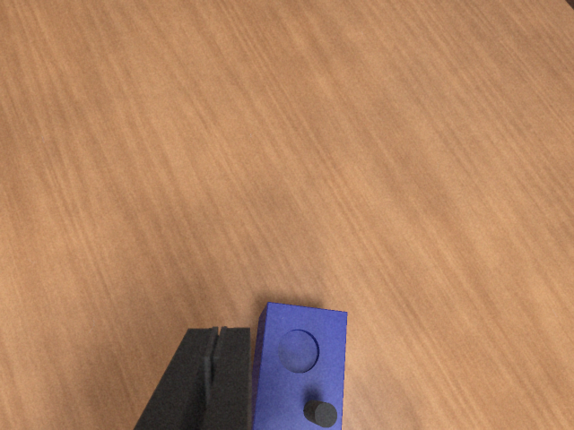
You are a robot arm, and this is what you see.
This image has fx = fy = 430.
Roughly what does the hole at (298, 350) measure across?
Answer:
approx. 2.1 cm
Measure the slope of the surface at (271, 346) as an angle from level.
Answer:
approx. 0 deg
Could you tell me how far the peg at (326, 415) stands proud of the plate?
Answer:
approx. 2.7 cm
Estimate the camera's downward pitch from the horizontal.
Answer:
approx. 68 deg
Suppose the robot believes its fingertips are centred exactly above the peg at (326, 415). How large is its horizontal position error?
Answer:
approx. 4.8 cm
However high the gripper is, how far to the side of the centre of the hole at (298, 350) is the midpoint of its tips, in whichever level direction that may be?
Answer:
approx. 3.7 cm
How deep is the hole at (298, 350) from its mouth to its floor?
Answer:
approx. 0.6 cm
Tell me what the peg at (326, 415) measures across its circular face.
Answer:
approx. 1.0 cm
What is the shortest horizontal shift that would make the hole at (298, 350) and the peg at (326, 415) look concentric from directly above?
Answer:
approx. 2.8 cm
